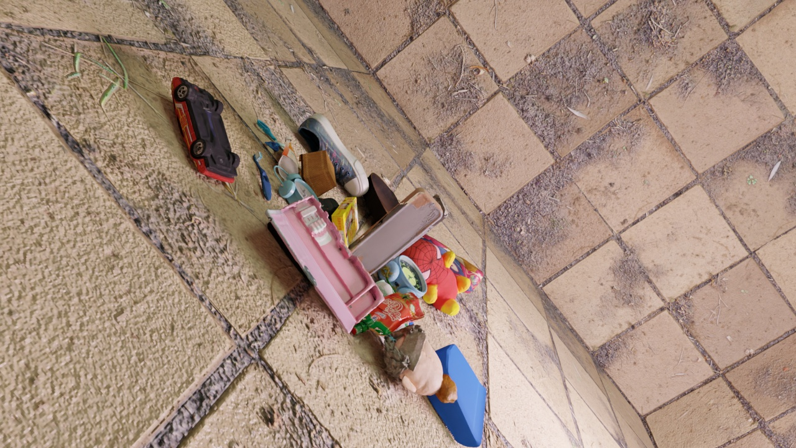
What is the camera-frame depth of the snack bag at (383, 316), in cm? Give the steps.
Opposite edges: (351, 332), (419, 300)
Actual size parallel to the image plane ≈ 13.5 cm
Apparent size = √((419 - 351)² + (332 - 300)²) = 75 px
Focal length ≈ 570 px
Depth = focal length × actual size / apparent size = 570 × 13.5 / 75 = 102.6 cm
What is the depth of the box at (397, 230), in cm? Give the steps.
Opposite edges: (361, 262), (438, 197)
Actual size parallel to the image plane ≈ 20.8 cm
Apparent size = √((438 - 361)² + (262 - 197)²) = 101 px
Depth = focal length × actual size / apparent size = 570 × 20.8 / 101 = 117.4 cm
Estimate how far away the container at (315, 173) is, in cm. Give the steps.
Opposite edges: (310, 152), (318, 196)
Actual size parallel to the image plane ≈ 9.7 cm
Apparent size = √((318 - 310)² + (196 - 152)²) = 45 px
Depth = focal length × actual size / apparent size = 570 × 9.7 / 45 = 122.9 cm
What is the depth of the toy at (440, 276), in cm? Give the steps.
Opposite edges: (417, 240), (458, 312)
Actual size parallel to the image plane ≈ 20.4 cm
Apparent size = √((458 - 417)² + (312 - 240)²) = 83 px
Depth = focal length × actual size / apparent size = 570 × 20.4 / 83 = 140.1 cm
